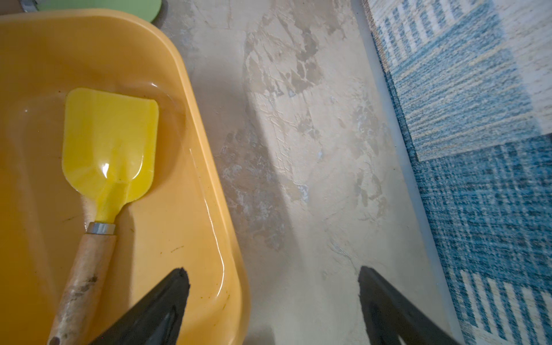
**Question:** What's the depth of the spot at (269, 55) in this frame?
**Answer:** About 9.5 inches.

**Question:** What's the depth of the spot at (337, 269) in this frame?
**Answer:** About 8.8 inches.

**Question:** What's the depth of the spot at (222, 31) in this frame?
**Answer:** About 9.1 inches.

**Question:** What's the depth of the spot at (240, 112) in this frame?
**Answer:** About 8.8 inches.

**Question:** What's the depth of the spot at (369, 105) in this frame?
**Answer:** About 10.6 inches.

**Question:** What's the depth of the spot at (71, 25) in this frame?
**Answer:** About 5.2 inches.

